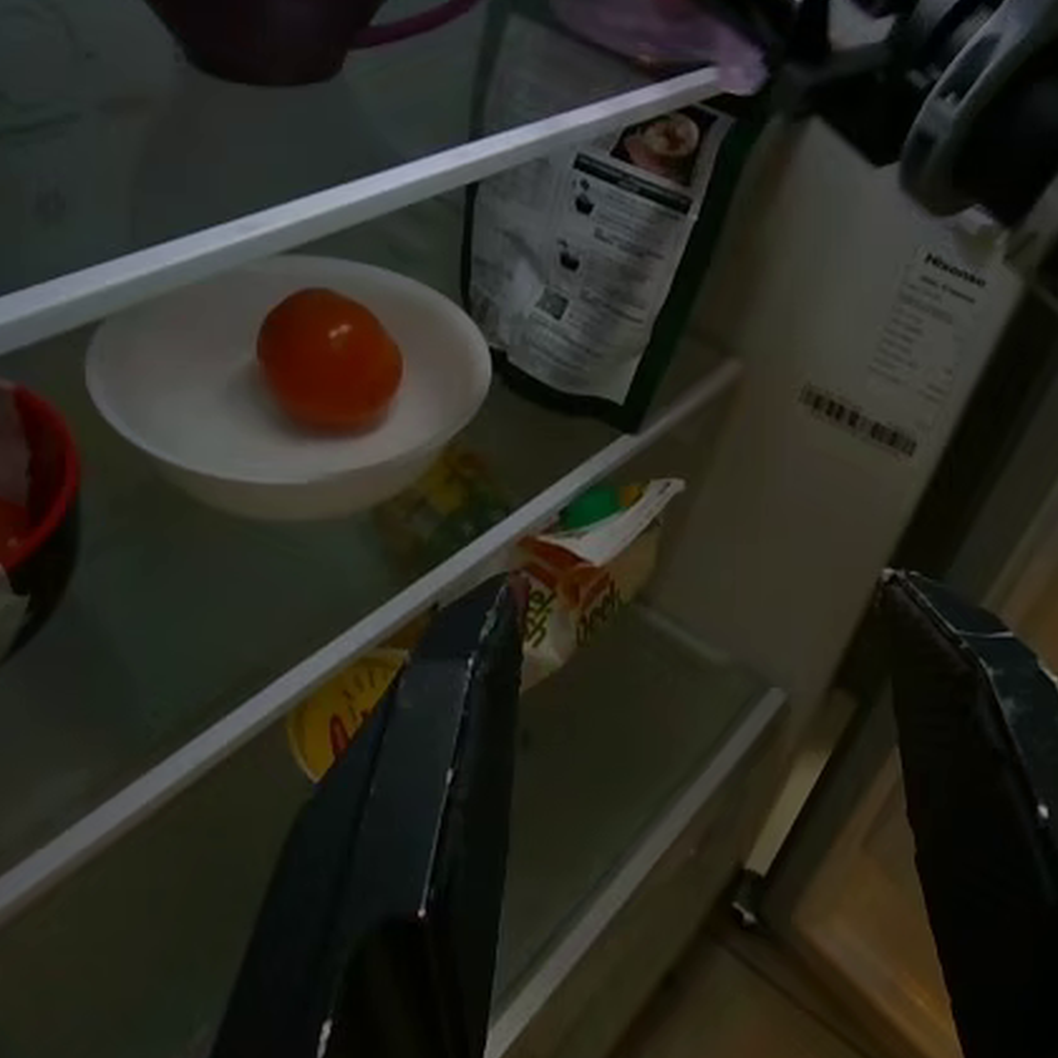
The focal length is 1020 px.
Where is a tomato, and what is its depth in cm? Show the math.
Position in the image: (331, 361)
Endpoints: (275, 309), (380, 414)
Apparent span = √((380 − 275)² + (414 − 309)²) = 148 px
Real span ≈ 6.3 cm
Depth = focal length × real span ÷ apparent span = 1020 × 6.3 ÷ 148 = 43.4 cm
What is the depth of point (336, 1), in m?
0.294
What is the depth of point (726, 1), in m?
0.257
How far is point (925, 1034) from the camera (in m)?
0.792
